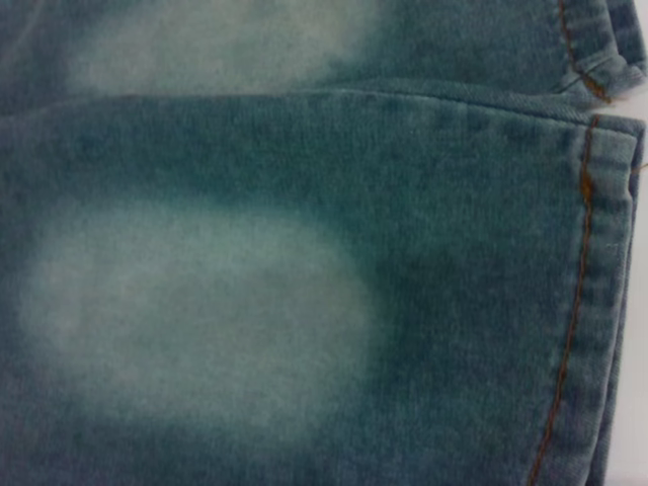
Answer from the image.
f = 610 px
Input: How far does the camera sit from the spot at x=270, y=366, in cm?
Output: Approximately 24.7 centimeters.
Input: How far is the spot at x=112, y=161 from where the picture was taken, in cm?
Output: It's about 28.0 centimeters away.
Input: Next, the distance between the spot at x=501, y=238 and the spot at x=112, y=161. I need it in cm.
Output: ~17.4 centimeters
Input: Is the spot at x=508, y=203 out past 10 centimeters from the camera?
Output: yep
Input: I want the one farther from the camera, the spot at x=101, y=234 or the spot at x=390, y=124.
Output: My answer is the spot at x=101, y=234.
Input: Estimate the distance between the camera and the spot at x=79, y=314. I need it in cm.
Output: 28.7 centimeters or so.
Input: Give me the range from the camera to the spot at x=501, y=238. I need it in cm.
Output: Roughly 22.7 centimeters.
